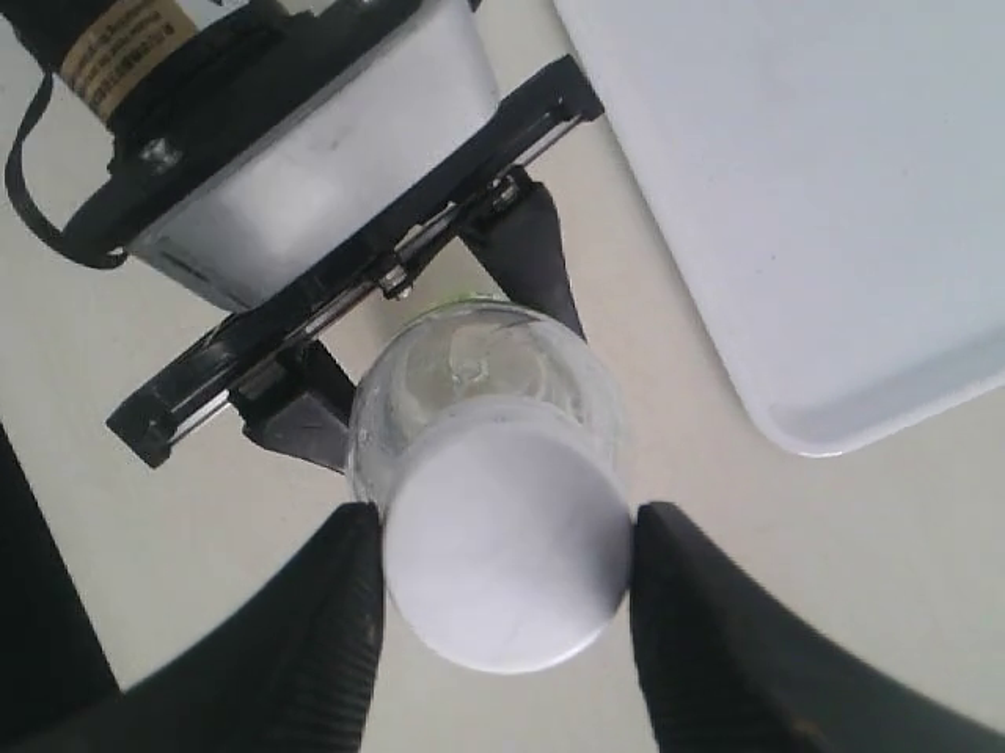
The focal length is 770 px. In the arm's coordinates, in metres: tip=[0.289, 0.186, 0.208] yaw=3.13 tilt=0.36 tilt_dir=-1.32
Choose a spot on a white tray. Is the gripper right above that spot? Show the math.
White tray: at (814, 145)
Where the gripper would land: (543, 417)
Offset right in the image ≈ 0.116 m
Offset up in the image ≈ 0.123 m
Image right, in the arm's axes = (cos(yaw), sin(yaw)) = (cos(3.13), sin(3.13)) = (-1.000, 0.012)
Image up, in the arm's axes = (-sin(yaw), cos(yaw)) = (-0.012, -1.000)
Move = offset right × image right + offset up × image up = 0.116 × (-1.000, 0.012) + 0.123 × (-0.012, -1.000) = (-0.117, -0.122) m
Goal = tip + move = (0.289, 0.186) + (-0.117, -0.122) = (0.172, 0.064) m
Length of the move = √((-0.117)² + (-0.122)²) = 0.169 m
Lined up (within 0.02 m)? 0.169 ≥ 0.02, so no
